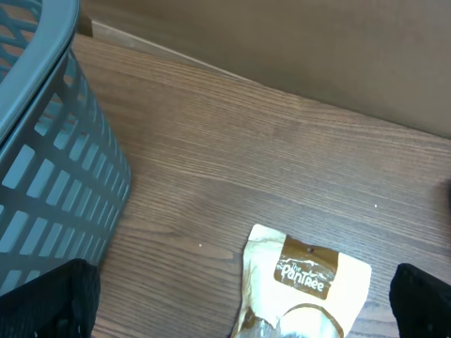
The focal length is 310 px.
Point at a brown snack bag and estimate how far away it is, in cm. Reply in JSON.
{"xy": [306, 282], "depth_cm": 35.7}
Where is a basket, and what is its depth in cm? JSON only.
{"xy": [35, 168], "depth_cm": 18.6}
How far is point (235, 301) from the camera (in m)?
0.37
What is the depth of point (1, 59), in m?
0.35
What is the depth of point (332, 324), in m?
0.35
